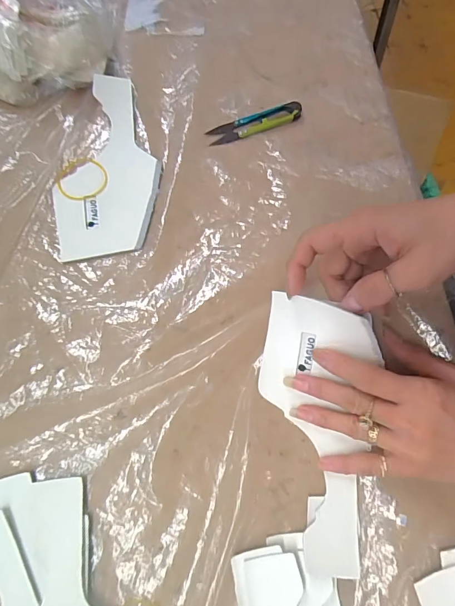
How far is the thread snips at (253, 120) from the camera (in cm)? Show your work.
Opposite edges: (209, 136), (301, 104)
Real span ≈ 9.6 cm
Span in the image = √((301 − 209)² + (136 − 104)²) = 97 px
Focal length ≈ 380 px
Distance from the camera = focal length × real span ÷ span in the image = 380 × 9.6 ÷ 97 = 37.6 cm
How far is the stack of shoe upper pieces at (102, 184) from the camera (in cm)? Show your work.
Opposite edges: (126, 79), (81, 260)
Real span ≈ 17.3 cm
Span in the image = √((126 − 81)² + (260 − 79)²) = 187 px
Distance from the camera = focal length × real span ÷ span in the image = 380 × 17.3 ÷ 187 = 35.2 cm
